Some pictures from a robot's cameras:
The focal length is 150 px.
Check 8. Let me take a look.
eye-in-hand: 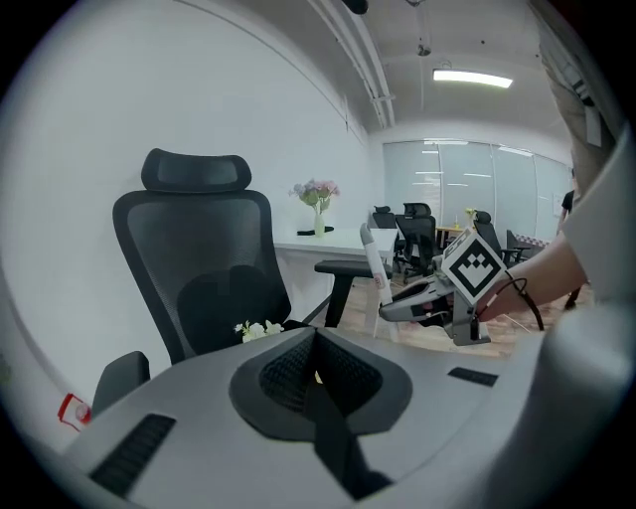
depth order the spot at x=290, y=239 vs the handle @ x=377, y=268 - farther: the spot at x=290, y=239
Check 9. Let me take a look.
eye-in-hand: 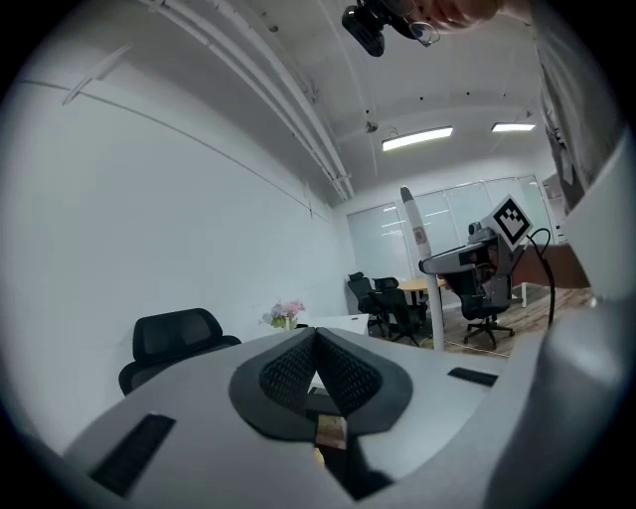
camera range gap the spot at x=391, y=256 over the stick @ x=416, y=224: 261.7 cm
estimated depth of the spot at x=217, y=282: 69.9 cm
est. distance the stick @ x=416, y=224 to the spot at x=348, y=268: 299.3 cm
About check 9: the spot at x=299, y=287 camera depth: 143.3 cm
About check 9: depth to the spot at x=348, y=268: 315.5 cm
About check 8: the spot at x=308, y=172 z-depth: 101.6 cm
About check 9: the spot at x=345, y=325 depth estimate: 112.2 cm
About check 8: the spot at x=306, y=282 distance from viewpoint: 109.7 cm
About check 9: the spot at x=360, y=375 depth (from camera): 6.1 cm
